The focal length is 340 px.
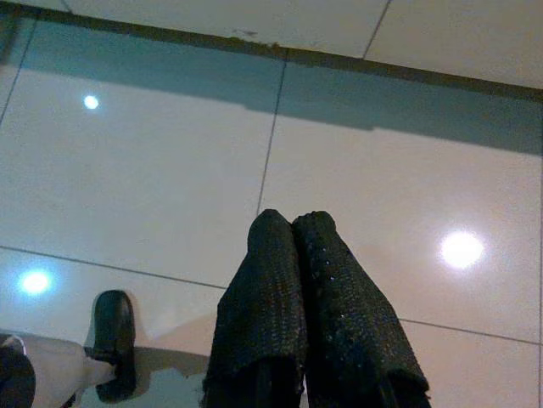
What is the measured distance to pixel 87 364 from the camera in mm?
450

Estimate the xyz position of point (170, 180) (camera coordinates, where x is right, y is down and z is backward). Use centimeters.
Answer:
(-19.7, -4.0, -68.2)

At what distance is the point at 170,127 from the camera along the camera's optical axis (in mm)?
705

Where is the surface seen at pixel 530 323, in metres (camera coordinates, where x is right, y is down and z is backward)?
(0.486, 0.228, -0.628)

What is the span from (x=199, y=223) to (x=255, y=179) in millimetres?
140

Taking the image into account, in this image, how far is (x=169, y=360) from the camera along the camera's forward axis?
0.607 m

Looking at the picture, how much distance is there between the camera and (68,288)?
0.636 m

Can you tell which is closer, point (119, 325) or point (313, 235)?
point (313, 235)

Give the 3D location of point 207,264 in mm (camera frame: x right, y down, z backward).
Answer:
(-118, 122, -649)

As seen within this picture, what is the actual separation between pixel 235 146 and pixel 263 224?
2.056 ft

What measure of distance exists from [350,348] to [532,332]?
0.772 meters

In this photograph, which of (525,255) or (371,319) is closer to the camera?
(371,319)

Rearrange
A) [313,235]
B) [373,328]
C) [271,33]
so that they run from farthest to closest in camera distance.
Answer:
[271,33], [313,235], [373,328]

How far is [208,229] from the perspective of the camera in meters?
0.664

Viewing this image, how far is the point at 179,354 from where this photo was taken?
60.9cm

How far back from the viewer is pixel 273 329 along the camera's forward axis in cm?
5.6

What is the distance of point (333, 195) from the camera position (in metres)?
0.678

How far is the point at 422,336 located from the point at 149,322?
19.72 inches

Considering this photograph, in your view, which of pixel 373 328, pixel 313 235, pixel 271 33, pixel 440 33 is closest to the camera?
pixel 373 328

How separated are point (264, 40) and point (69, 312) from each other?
24.83 inches

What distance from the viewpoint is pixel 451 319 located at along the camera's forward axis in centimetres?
63.0

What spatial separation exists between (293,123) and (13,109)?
58.8 cm

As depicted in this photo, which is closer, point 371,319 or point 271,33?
point 371,319
